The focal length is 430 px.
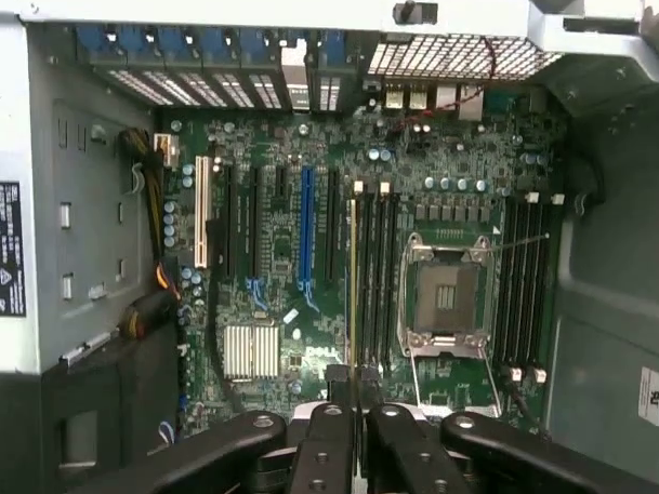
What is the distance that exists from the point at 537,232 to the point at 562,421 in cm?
15.3

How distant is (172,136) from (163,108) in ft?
0.106

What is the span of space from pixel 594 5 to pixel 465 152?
14.5 centimetres

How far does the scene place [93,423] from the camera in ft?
0.738

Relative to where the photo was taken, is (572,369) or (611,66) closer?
(611,66)

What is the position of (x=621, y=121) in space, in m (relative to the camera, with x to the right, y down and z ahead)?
(0.194, -0.083, 0.281)

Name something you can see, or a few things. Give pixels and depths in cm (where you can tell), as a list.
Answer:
- ram [353,288]
- cpu socket [446,298]: 35.0 cm

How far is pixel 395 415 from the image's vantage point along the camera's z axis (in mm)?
107

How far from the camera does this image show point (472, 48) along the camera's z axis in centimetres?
24.3

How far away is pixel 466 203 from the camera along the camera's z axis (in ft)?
1.128

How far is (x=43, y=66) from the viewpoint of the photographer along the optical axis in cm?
19.9

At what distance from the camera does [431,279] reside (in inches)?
13.69

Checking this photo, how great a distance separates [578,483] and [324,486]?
0.047m

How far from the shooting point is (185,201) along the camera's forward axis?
336 mm

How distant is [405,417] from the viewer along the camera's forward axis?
0.347 ft

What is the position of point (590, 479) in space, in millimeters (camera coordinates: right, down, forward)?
(48, 43, 78)

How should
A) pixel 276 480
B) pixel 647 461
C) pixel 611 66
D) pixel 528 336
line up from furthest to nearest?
pixel 528 336, pixel 647 461, pixel 611 66, pixel 276 480

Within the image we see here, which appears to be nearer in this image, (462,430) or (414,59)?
(462,430)
